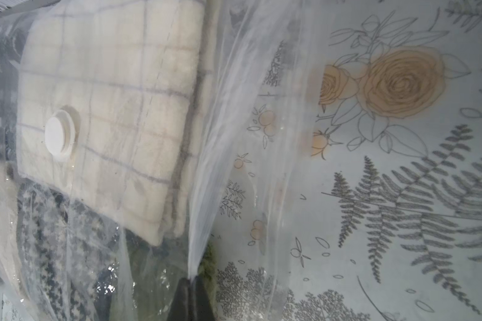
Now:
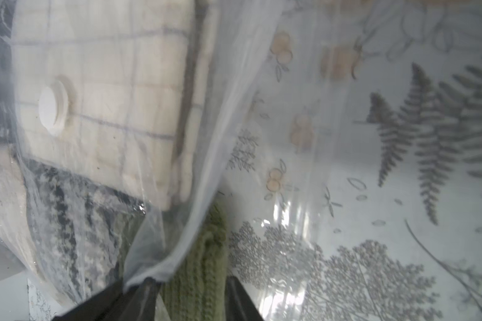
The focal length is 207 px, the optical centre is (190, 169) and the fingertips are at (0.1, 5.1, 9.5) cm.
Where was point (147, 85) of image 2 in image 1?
[151, 134]
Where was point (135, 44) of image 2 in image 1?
[143, 96]
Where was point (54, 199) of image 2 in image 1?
[48, 220]
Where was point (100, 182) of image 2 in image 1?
[98, 211]
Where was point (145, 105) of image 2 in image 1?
[147, 151]
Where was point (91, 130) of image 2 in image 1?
[94, 163]
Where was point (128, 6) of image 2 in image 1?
[139, 63]
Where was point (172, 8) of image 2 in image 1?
[177, 74]
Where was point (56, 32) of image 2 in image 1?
[67, 68]
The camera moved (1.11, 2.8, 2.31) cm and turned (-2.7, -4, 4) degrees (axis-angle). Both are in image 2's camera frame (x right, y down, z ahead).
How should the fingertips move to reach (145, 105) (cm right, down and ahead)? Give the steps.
Match in image 1: (147, 151)
Lens distortion: small, but non-square pixels can throw off triangulation
Depth ≈ 14.2 cm
Right of the camera ≈ -3.1 cm
Down from the camera ≈ -4.1 cm
Offset = (right, down, depth) - fingertips = (-3.1, -4.1, 14.2) - (0.1, 5.1, 9.5) = (-3.2, -9.2, 4.7) cm
If I closed now, would that point be between the fingertips? no
